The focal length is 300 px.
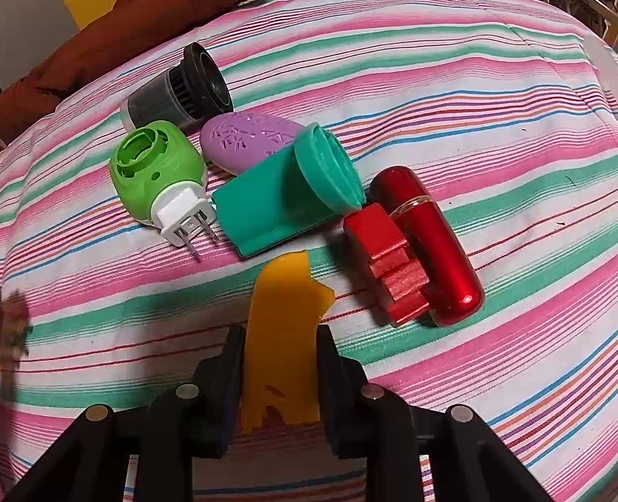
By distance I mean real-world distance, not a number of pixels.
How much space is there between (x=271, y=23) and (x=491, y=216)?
0.261 meters

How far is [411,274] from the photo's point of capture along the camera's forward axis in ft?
0.333

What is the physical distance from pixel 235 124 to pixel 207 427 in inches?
5.62

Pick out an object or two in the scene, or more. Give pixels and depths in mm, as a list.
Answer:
- red block (388,262): 107 mm
- black-grey cylinder (180,90): 151 mm
- red tube (428,240): 113 mm
- teal cylinder (285,201): 116 mm

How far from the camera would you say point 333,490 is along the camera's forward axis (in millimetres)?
97

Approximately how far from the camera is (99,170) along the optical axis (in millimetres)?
188

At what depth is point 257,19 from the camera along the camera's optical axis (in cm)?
24.0

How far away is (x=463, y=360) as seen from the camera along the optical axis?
11.3cm

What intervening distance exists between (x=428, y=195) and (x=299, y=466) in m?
0.127

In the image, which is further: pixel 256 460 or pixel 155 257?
pixel 155 257

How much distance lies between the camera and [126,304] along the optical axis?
0.462 ft

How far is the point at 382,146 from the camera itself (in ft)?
0.525

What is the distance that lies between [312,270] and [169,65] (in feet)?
0.826

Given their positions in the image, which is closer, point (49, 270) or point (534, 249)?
point (534, 249)

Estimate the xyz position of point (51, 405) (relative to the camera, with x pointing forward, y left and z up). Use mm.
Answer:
(118, 159, -99)

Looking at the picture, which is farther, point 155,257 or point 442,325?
point 155,257

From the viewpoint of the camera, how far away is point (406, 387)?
0.112m

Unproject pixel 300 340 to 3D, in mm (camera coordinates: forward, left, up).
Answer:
(102, 2, -31)
